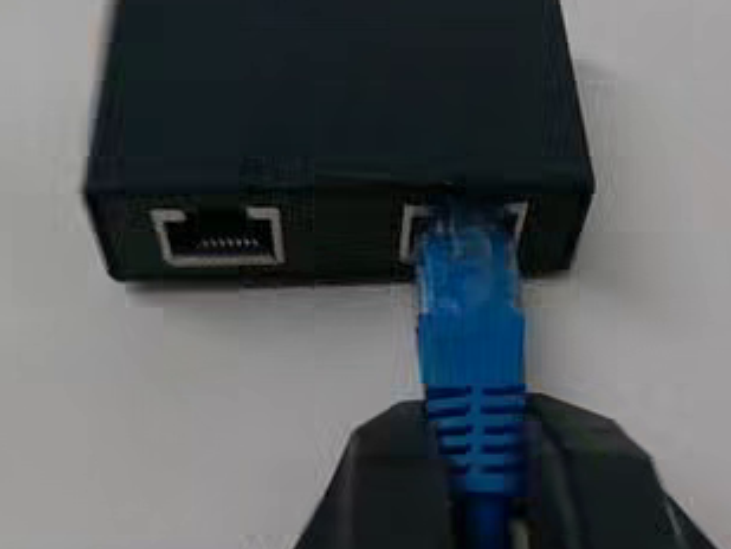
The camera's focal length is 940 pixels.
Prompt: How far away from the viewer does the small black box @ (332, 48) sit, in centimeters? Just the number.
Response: 11.9

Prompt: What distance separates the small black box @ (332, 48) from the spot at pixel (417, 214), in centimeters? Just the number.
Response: 2.5

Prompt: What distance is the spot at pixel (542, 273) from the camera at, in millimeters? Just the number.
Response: 124

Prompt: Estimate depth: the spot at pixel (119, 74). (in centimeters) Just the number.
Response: 11.5

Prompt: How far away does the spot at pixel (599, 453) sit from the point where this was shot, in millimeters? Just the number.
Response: 78

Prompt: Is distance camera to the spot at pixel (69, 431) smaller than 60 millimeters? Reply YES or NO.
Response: NO

